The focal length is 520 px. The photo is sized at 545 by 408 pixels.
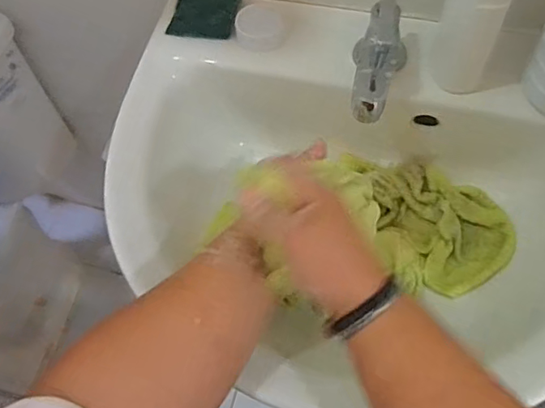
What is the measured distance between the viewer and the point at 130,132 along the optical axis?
497 mm

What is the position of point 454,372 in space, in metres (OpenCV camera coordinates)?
(0.096, 0.088, 0.306)

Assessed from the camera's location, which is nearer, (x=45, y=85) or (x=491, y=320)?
(x=491, y=320)

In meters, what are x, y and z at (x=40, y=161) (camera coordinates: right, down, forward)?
(-0.440, -0.082, 0.968)

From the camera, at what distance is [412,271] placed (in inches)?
20.64

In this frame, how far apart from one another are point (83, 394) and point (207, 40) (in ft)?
1.17

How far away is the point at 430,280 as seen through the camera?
53.6 centimetres

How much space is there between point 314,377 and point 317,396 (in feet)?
0.04

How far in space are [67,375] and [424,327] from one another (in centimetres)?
21.0

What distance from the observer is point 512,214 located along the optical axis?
53.6 centimetres

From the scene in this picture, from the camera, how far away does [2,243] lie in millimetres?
1003

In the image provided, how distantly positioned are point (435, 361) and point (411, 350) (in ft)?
0.04

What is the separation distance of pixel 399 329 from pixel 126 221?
25.8cm

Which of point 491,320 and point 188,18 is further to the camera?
point 188,18

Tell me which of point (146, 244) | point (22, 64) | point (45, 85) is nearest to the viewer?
point (146, 244)

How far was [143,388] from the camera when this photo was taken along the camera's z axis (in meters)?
0.33

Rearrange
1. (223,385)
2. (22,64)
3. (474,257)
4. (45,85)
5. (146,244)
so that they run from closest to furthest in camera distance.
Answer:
(223,385) → (146,244) → (474,257) → (22,64) → (45,85)

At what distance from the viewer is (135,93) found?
505 millimetres

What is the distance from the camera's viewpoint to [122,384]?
32.4 centimetres

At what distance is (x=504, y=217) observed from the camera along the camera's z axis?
531mm

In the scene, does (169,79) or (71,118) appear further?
(71,118)

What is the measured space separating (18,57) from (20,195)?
331 mm

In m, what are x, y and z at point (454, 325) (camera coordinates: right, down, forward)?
(0.156, 0.102, 0.488)
